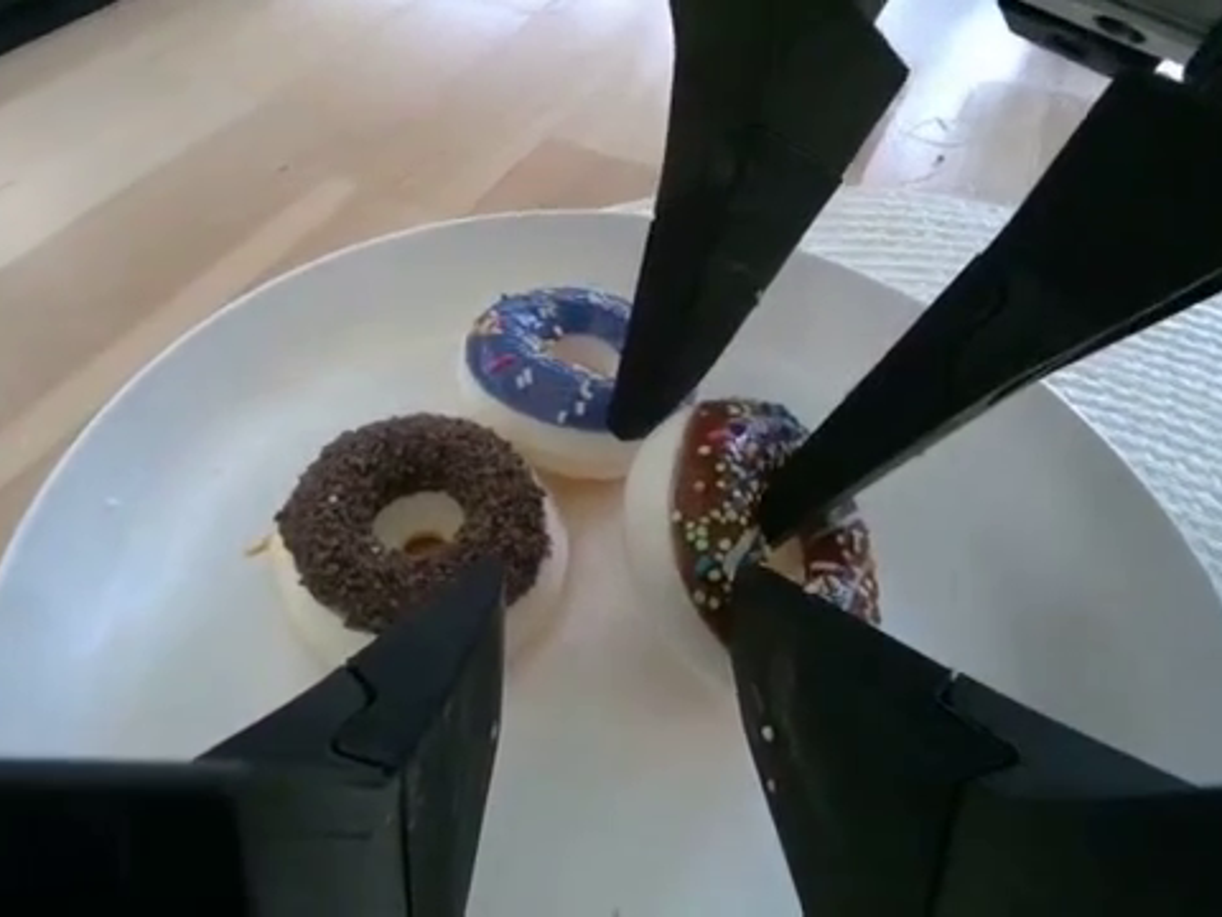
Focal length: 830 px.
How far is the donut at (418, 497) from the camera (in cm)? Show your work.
Physical size ≈ 4.7 cm
Edge pixels: (270, 541), (563, 533)
Size in pixels = √((563 - 270)² + (541 - 533)²) = 293 px
Depth = focal length · physical size / size in pixels = 830 · 4.7 / 293 = 13.3 cm
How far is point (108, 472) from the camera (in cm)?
13.8
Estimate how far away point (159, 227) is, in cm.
21.8
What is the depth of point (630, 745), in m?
0.13
